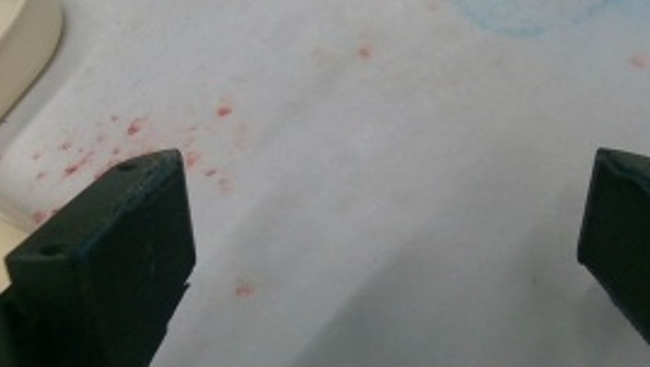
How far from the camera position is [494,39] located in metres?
0.140

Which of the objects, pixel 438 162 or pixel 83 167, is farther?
pixel 83 167

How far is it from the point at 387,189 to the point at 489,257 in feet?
0.100

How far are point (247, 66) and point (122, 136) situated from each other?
1.83 inches

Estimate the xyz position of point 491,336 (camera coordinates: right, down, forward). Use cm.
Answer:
(3.5, 3.2, 10.5)

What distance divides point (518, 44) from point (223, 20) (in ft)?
0.323

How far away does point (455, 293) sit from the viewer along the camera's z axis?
0.367 ft

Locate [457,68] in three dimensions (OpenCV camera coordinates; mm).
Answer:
(36, -30, 140)

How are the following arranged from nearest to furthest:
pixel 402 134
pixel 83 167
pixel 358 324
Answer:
pixel 358 324 → pixel 402 134 → pixel 83 167

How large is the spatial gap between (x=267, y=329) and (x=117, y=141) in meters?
0.087

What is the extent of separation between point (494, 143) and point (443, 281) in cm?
3.7

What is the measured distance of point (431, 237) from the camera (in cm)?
12.0

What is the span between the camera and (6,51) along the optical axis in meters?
0.190

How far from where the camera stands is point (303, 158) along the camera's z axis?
5.67 inches

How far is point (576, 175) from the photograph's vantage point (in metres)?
0.115

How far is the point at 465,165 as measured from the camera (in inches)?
4.95

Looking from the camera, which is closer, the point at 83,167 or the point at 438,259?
the point at 438,259

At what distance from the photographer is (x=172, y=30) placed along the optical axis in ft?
0.625

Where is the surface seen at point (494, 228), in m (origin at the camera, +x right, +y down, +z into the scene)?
(0.038, 0.010, 0.116)

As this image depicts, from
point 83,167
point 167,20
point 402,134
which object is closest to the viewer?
point 402,134

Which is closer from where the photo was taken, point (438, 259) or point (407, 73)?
point (438, 259)

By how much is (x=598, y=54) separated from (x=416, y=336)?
8.3 centimetres

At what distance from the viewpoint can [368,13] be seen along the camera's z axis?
16.1cm
